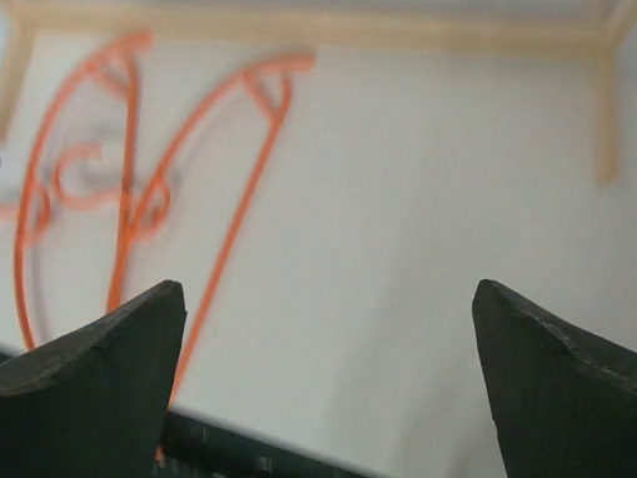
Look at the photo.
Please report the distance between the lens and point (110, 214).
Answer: Approximately 51.4 centimeters.
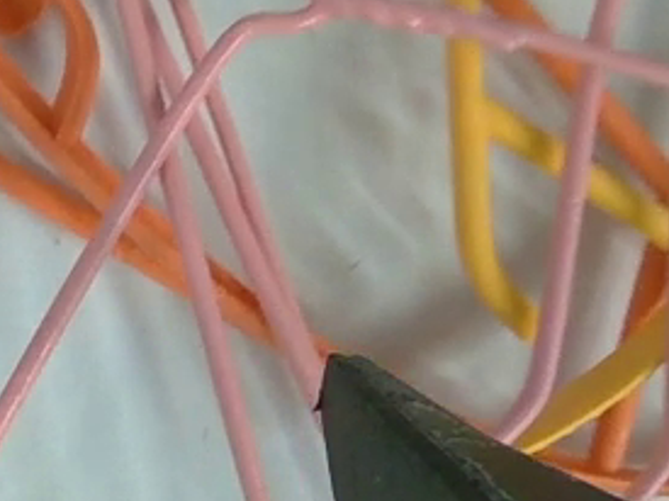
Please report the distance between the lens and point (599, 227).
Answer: Approximately 24.5 centimeters.
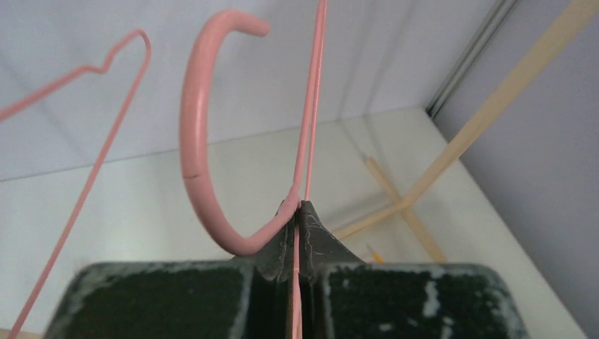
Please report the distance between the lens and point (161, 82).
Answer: Approximately 51.6 centimeters.
